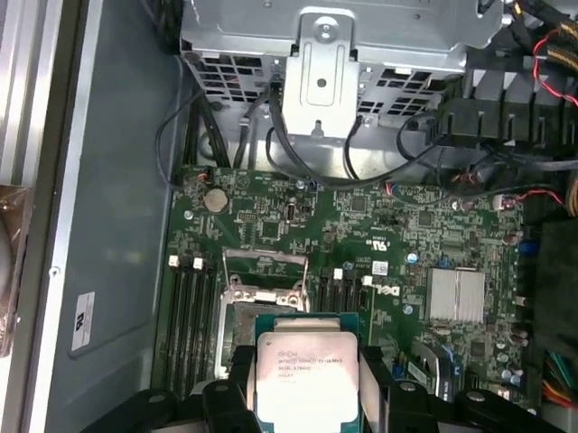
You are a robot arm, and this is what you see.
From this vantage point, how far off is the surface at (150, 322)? approx. 29.4 cm
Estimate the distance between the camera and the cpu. approx. 15.1 cm
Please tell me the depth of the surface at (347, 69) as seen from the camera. approx. 23.5 cm
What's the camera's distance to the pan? not in frame
